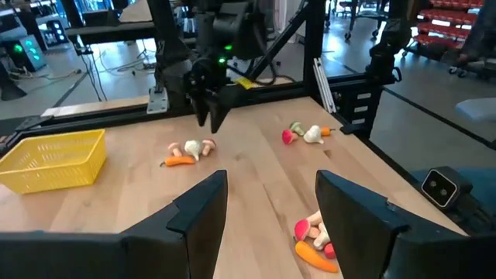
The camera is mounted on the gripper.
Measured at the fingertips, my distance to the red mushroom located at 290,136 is 16.3 inches.
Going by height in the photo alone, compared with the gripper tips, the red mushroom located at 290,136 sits higher.
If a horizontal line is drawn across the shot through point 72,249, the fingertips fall above it.
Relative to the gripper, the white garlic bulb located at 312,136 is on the right.
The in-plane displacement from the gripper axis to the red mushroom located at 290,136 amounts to 2.8 inches right and 4.4 inches down.
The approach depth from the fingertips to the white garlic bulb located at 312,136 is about 15.3 inches.
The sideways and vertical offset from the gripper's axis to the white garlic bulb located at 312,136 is 4.6 inches right and 4.3 inches down.
